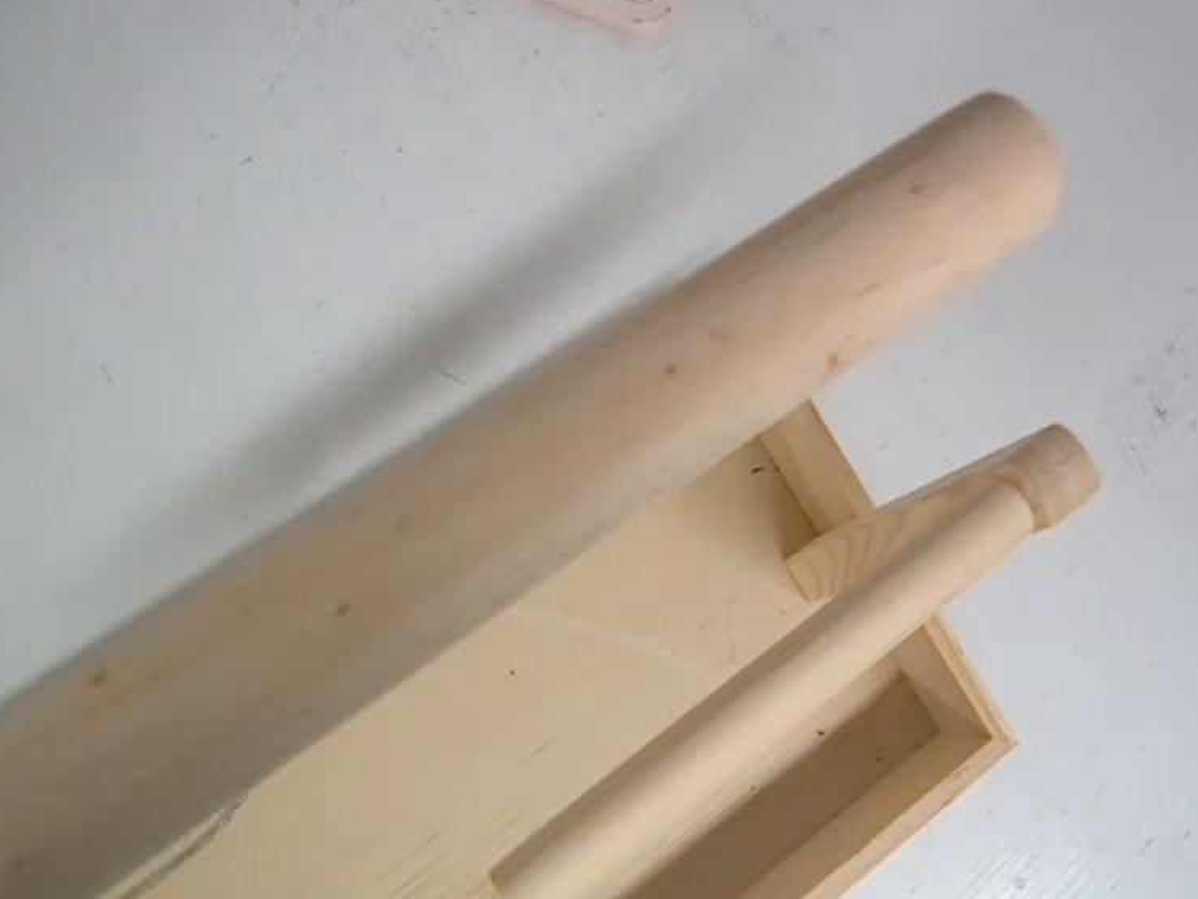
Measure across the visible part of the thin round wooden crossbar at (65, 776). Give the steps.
Actual size ≈ 1.8 cm
Endpoints: (13, 700), (132, 874)
Size in pixels = √((132 - 13)² + (874 - 700)²) = 211 px
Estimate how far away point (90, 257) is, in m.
0.339
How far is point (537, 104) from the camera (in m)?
0.375
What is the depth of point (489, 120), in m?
0.371
